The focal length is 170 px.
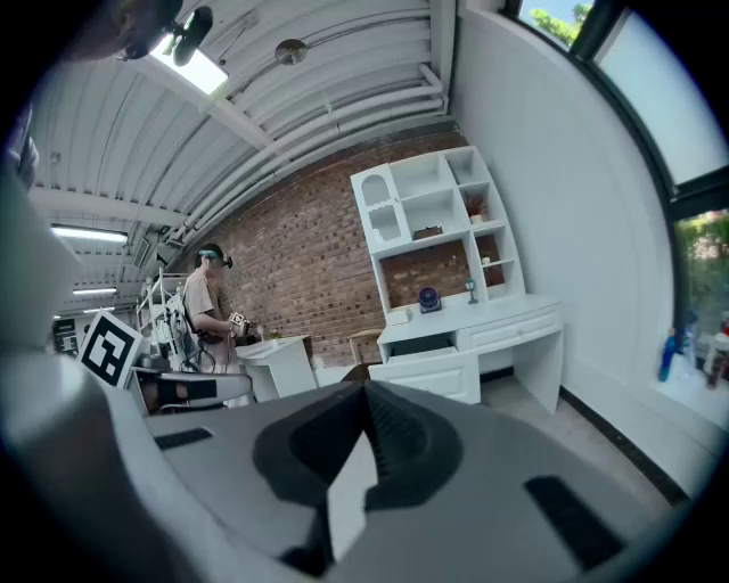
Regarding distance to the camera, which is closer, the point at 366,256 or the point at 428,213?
the point at 428,213

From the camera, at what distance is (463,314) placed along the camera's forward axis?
937 mm

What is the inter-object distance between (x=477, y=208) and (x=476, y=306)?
0.723 m

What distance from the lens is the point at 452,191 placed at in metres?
1.068

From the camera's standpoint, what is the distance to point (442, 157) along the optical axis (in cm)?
104.4

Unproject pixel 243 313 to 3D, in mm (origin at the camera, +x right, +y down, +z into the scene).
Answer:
(-1539, 267, 1879)

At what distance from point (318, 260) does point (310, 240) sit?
0.223m

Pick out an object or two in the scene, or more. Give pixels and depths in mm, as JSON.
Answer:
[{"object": "desk", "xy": [501, 318], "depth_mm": 689}]

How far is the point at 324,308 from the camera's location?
1625 millimetres

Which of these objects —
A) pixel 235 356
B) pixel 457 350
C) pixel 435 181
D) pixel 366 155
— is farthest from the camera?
pixel 366 155

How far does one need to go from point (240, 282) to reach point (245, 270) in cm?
17.7

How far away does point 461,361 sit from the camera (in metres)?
0.518

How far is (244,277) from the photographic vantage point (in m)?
1.850

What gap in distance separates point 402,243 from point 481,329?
71.8 cm

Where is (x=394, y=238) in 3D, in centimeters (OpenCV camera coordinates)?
(20.1, -38.0, 117.2)

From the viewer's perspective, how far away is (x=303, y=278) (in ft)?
5.456

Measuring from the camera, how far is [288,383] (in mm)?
1243

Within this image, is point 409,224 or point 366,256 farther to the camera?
point 366,256
